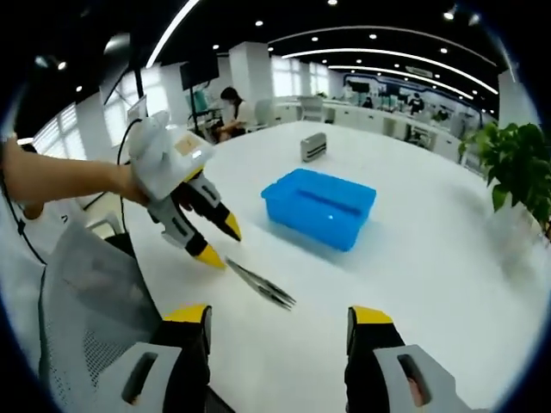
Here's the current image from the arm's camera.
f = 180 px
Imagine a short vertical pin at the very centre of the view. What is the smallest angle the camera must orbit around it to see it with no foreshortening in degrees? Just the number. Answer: 35
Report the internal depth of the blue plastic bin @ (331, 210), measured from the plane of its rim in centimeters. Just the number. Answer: 5.1
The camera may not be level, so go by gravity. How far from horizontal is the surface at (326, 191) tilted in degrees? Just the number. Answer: 78
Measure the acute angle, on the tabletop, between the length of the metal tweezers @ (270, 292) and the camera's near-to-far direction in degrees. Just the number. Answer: 47
